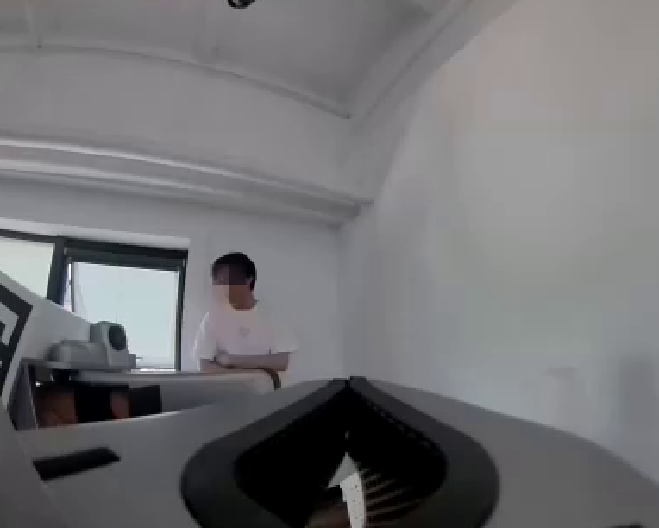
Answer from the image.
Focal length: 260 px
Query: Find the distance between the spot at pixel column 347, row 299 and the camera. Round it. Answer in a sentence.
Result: The depth of the spot at pixel column 347, row 299 is 1.8 m.
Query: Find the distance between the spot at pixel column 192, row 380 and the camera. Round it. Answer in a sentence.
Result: The depth of the spot at pixel column 192, row 380 is 0.1 m.
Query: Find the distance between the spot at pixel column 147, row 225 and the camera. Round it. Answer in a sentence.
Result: The depth of the spot at pixel column 147, row 225 is 1.4 m.
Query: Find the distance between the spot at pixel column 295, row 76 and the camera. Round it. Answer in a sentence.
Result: The depth of the spot at pixel column 295, row 76 is 1.9 m.
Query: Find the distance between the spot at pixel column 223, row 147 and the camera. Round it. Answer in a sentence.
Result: The depth of the spot at pixel column 223, row 147 is 1.6 m.
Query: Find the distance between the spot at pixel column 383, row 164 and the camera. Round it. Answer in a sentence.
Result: The depth of the spot at pixel column 383, row 164 is 1.6 m.
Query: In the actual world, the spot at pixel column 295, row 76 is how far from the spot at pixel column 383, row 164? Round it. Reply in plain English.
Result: Straight-line distance, the spot at pixel column 295, row 76 to the spot at pixel column 383, row 164: 1.2 m.
